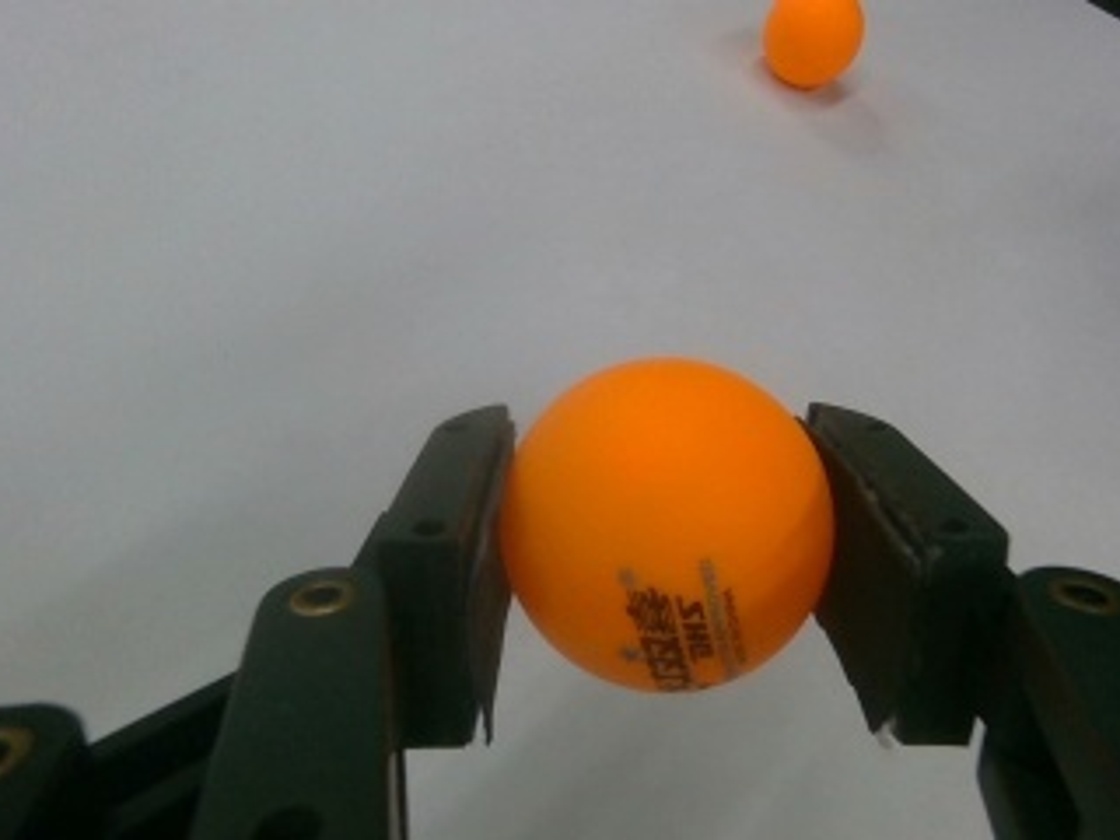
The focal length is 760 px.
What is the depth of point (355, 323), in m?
0.215
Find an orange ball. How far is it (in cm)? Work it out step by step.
Pixel: (803, 57)
Opposite edges: (764, 45), (859, 45)
Apparent span = 859 - 764 = 95 px
Real span ≈ 3.7 cm
Distance = focal length * real span / apparent span = 760 * 3.7 / 95 = 29.6 cm
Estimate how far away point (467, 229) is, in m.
0.242
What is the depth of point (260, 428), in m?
0.191
